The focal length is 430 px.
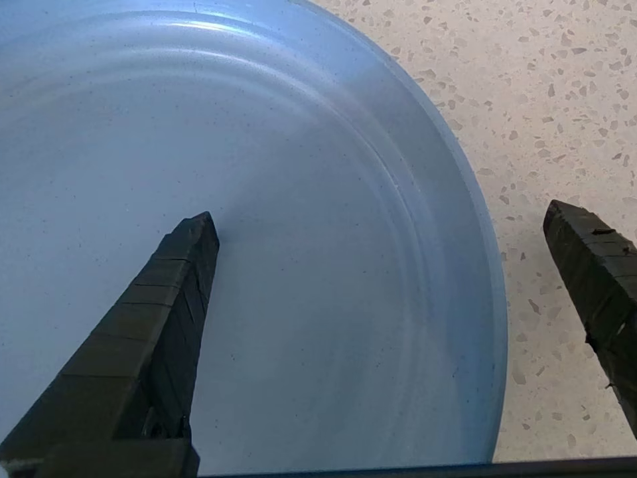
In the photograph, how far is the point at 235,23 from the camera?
0.438 ft

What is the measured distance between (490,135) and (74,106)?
129mm

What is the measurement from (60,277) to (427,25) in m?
0.14

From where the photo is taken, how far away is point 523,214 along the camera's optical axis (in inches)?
4.81

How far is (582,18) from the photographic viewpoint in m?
0.14

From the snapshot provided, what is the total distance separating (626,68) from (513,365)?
0.10 m

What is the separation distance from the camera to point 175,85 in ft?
0.46

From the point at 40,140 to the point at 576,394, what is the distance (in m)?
0.17

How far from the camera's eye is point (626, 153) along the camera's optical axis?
124 mm

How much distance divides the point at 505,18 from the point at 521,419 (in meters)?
0.13

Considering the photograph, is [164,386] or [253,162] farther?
[253,162]

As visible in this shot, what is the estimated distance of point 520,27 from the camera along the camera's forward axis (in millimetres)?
139

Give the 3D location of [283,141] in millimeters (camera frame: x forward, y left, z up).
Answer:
(134, 11, 30)

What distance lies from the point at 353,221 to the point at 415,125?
0.108 ft

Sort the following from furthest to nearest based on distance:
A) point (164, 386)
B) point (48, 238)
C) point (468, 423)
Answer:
point (48, 238)
point (468, 423)
point (164, 386)

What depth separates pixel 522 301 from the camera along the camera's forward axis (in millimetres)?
116

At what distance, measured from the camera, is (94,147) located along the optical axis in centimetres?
13.8

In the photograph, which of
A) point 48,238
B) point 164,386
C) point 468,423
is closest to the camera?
point 164,386

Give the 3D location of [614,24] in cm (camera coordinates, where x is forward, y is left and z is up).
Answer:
(13.7, -9.8, 7.1)

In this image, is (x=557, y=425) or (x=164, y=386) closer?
(x=164, y=386)

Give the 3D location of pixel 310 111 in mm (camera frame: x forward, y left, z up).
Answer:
(133, 2, 39)

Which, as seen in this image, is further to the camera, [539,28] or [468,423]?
[539,28]

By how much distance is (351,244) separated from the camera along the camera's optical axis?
125mm
